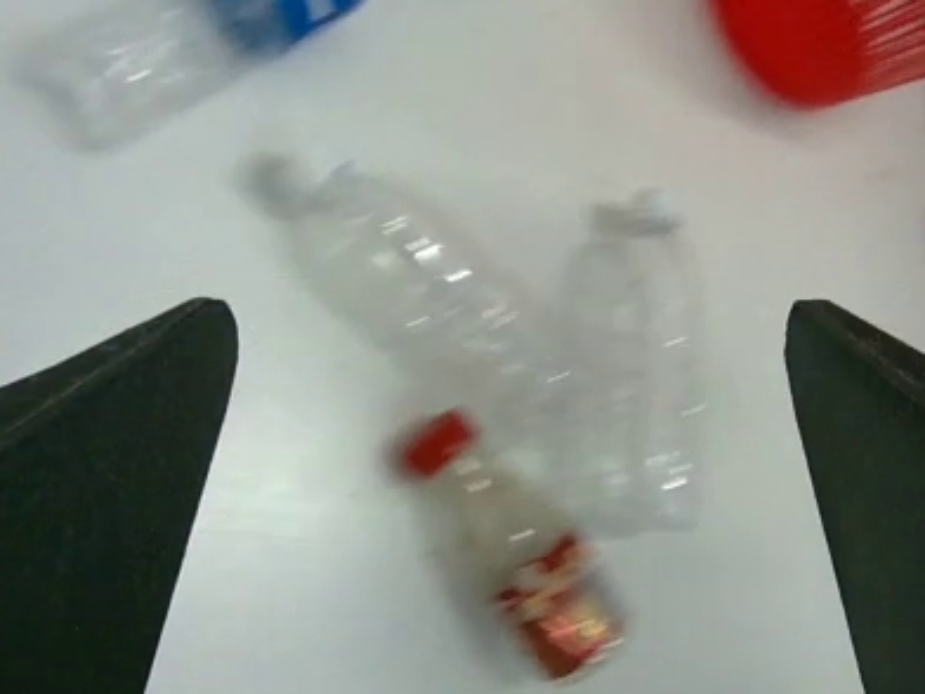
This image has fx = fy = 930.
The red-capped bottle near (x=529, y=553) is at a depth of 46.1 cm.
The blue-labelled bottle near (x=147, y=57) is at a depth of 46.9 cm.
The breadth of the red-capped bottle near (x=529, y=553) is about 5.5 cm.
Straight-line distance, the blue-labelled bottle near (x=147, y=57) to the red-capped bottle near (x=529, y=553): 31.7 cm.
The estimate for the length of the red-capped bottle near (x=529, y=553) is 14.5 cm.
